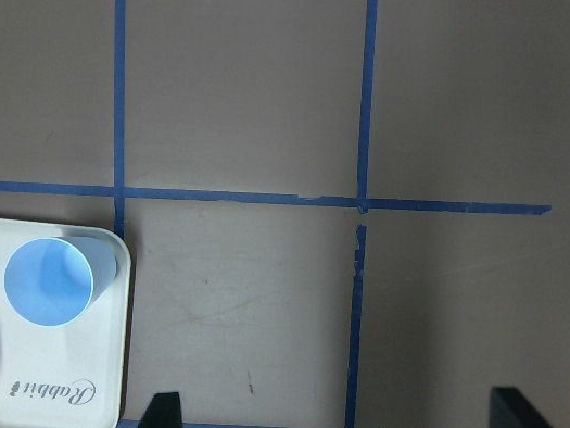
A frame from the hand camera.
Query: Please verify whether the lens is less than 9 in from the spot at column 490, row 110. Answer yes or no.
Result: no
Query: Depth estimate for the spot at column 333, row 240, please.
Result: 500 mm
